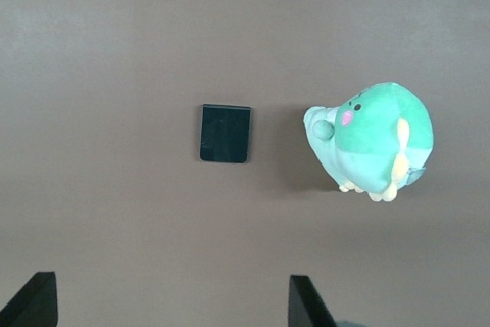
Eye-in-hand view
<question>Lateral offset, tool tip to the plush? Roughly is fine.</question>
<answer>Right: 20 centimeters.</answer>
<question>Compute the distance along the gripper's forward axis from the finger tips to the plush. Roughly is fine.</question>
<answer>26 centimeters.</answer>
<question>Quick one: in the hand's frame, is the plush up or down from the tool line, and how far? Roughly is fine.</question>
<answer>Up: 3 centimeters.</answer>
